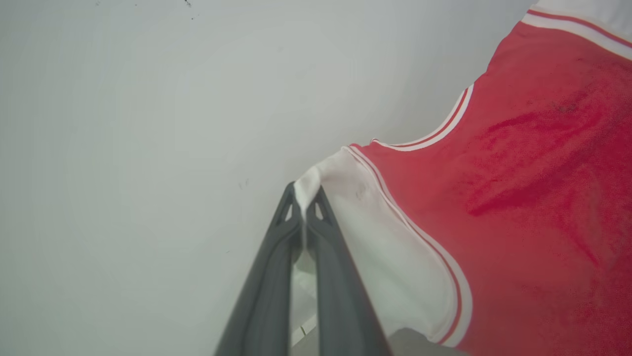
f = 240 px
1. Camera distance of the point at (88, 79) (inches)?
11.4 in.
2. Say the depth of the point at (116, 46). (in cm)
28.7 cm.
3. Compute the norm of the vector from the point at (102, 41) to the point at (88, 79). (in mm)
51 mm.
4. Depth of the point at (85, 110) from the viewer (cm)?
29.7 cm.
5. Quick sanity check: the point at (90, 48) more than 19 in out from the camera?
No.
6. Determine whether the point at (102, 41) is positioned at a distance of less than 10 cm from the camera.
No.
